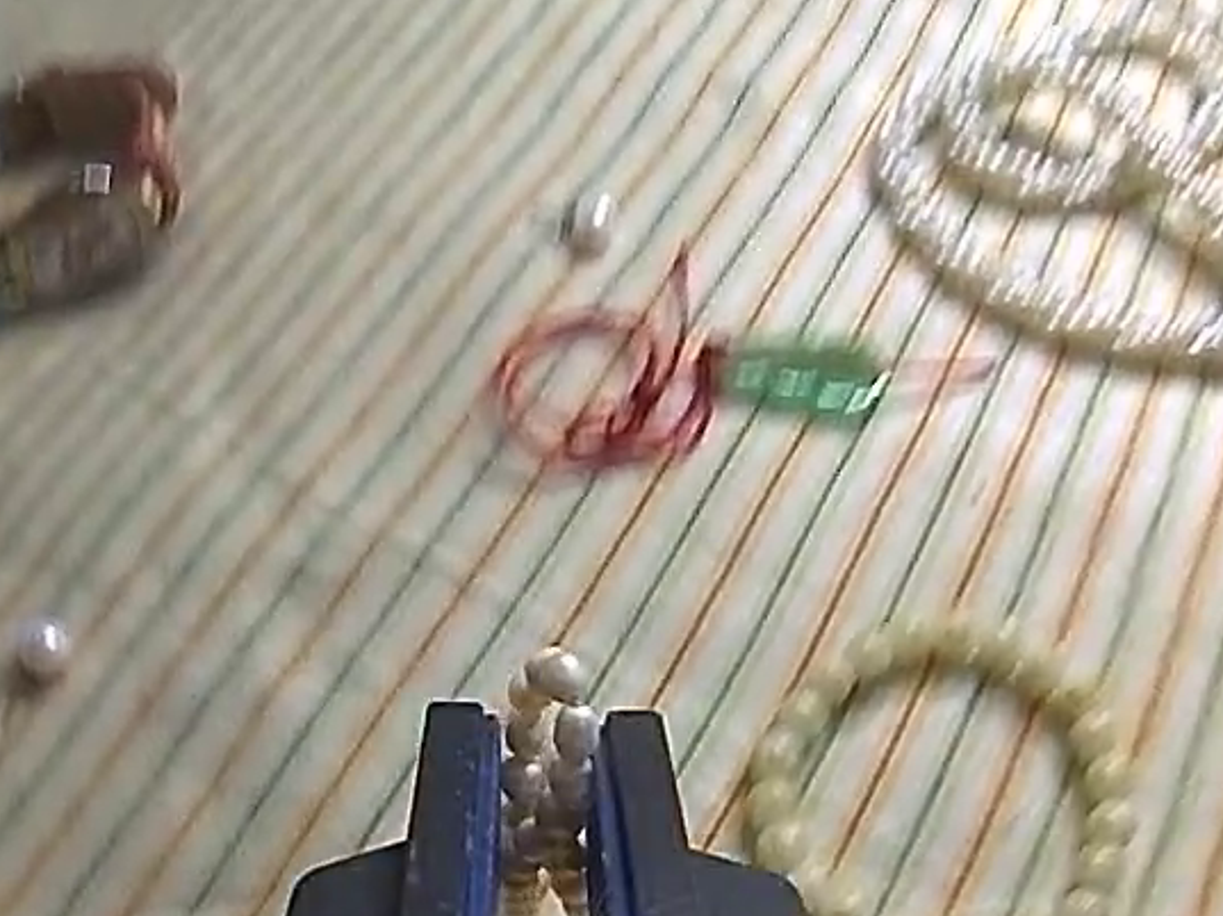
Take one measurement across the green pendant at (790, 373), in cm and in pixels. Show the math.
Physical size: about 3.0 cm
Endpoints: (721, 362), (885, 389)
Apparent size = sqrt((885 - 721)^2 + (389 - 362)^2) = 166 px
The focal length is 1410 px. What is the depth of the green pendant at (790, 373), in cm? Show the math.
Distance from the camera = focal length * physical size / apparent size = 1410 * 3.0 / 166 = 25.5 cm
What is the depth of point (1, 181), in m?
0.30
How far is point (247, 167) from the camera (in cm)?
30.5
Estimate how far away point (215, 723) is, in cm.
22.4
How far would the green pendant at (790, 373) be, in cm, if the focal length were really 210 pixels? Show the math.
Distance from the camera = focal length * physical size / apparent size = 210 * 3.0 / 166 = 3.8 cm
